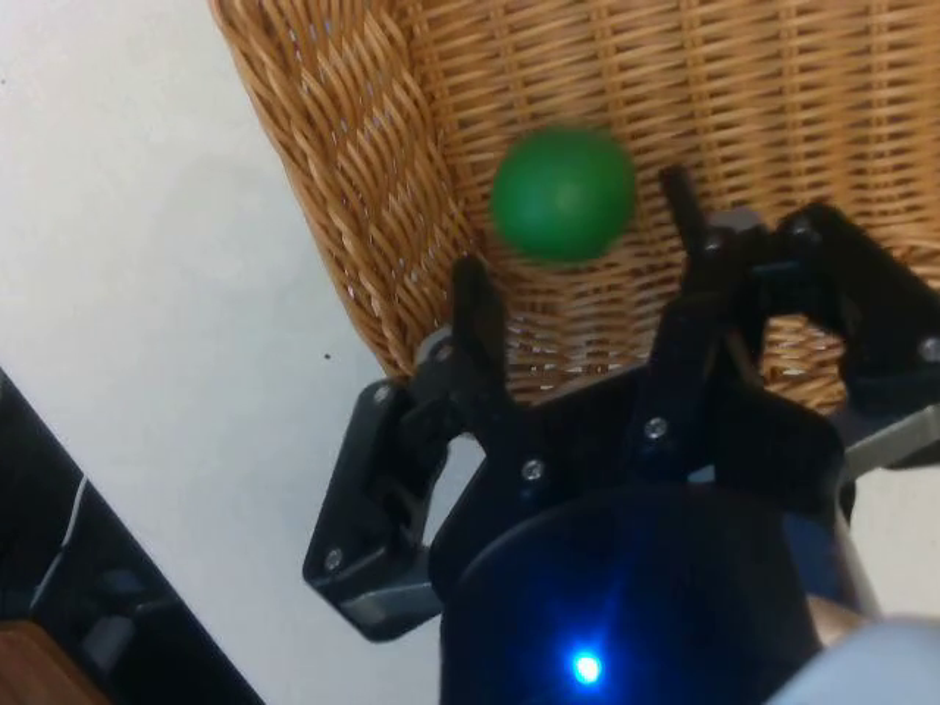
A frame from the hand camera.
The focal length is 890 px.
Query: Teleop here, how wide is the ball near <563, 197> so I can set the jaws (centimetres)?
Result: 4.1 cm
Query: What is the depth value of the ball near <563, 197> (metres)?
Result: 0.249 m
